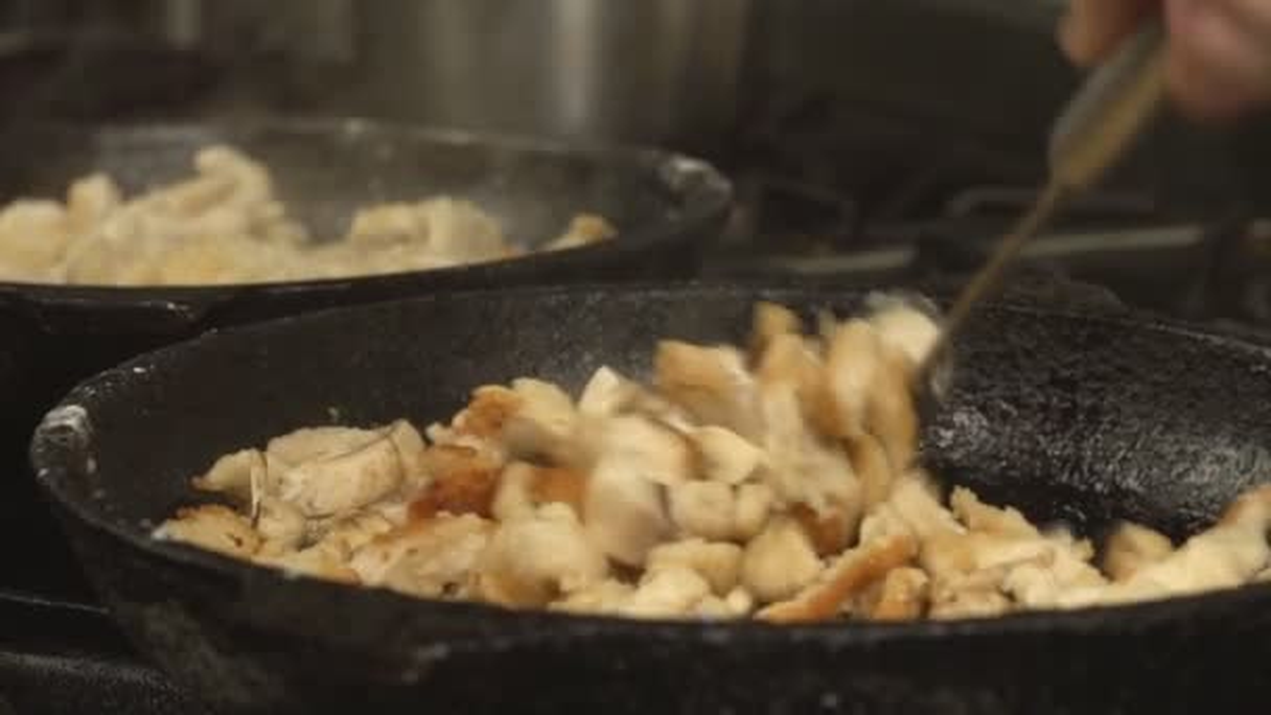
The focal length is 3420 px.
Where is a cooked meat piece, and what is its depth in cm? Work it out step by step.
Pixel: (843, 580)
Edge pixels: (764, 619), (914, 540)
Apparent size = √((914 - 764)² + (619 - 540)²) = 170 px
True size ≈ 5.0 cm
Depth = focal length × true size / apparent size = 3420 × 5.0 / 170 = 100.6 cm
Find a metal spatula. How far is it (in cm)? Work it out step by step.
Pixel: (1075, 162)
Edge pixels: (916, 387), (1163, 28)
Apparent size = √((1163 - 916)² + (387 - 28)²) = 436 px
True size ≈ 13.1 cm
Depth = focal length × true size / apparent size = 3420 × 13.1 / 436 = 102.8 cm
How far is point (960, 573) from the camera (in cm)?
101.3
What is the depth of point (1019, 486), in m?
1.165
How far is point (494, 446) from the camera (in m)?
1.092
